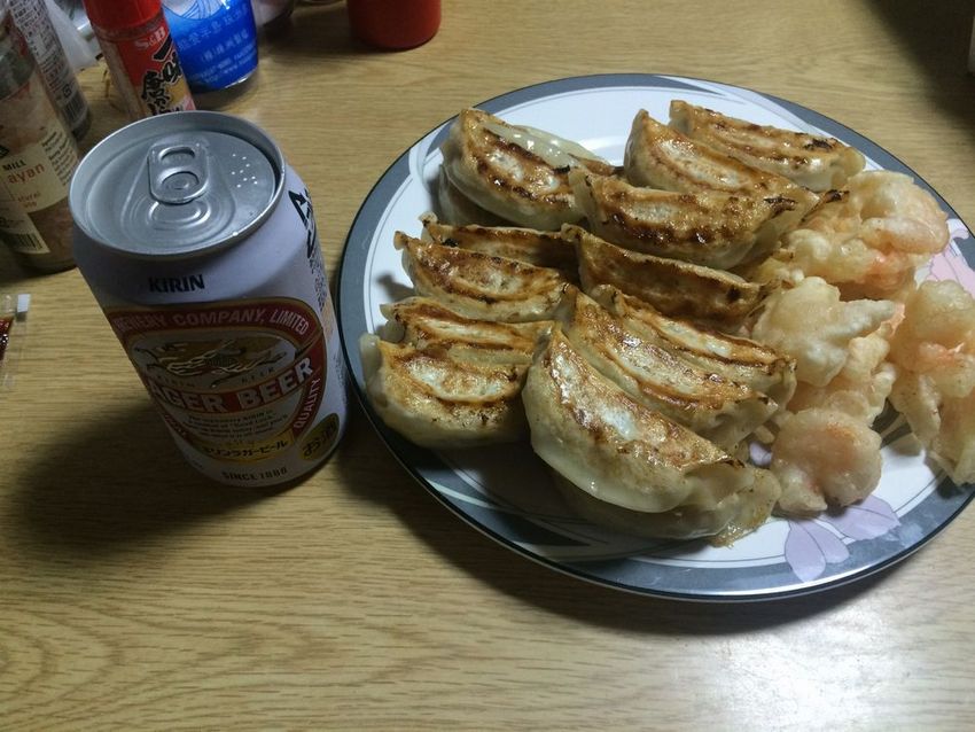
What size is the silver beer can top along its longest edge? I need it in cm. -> 5.8
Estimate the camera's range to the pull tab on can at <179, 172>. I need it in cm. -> 32.9
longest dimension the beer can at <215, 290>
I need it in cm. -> 10.7
